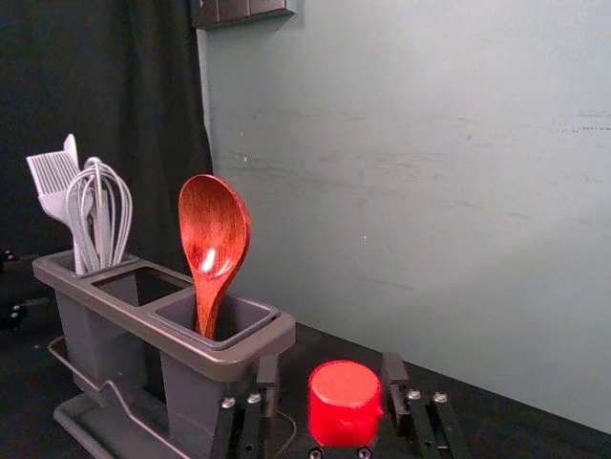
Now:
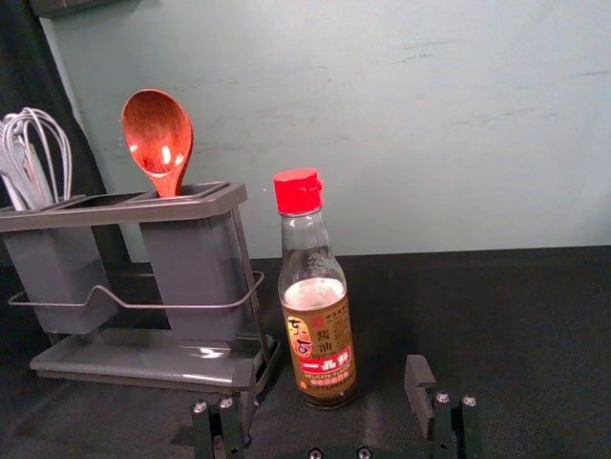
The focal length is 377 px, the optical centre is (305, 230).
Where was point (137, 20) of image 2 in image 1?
[278, 40]
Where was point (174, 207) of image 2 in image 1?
[188, 351]
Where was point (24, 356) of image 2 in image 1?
[67, 382]
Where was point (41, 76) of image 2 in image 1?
[183, 82]
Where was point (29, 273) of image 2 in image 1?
[68, 326]
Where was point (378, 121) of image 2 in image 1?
[519, 197]
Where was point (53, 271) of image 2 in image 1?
[86, 336]
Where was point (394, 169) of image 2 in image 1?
[526, 257]
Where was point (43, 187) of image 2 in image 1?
[101, 243]
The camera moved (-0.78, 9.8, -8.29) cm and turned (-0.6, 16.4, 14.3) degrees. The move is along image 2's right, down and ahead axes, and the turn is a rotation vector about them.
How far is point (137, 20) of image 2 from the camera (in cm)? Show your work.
Match in image 1: (278, 40)
Lens distortion: small
Without the rotation = (278, 40) rotated by (0.6, -16.4, -14.3) degrees = (112, 47)
Shift in y = 47 - 20 = 27 px
Pixels from centre = 47 - 230 = -183 px
Depth = (focal length · move down - pixels from centre · move ahead) / shift = (377 · 9.8 - (-183) · (-8.29)) / 27 = (3694.6 - 1517.07) / 27 = 2177.53 / 27 = 80.6 cm
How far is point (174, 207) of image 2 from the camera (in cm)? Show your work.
Match in image 1: (188, 351)
Lens distortion: small
Without the rotation = (188, 351) rotated by (0.6, -16.4, -14.3) degrees = (96, 405)
Shift in y = 405 - 207 = 198 px
Pixels from centre = 405 - 230 = 175 px
Depth = (focal length · move down - pixels from centre · move ahead) / shift = (377 · 9.8 - 175 · (-8.29)) / 198 = (3694.6 - (-1450.75)) / 198 = 5145.35 / 198 = 26.0 cm
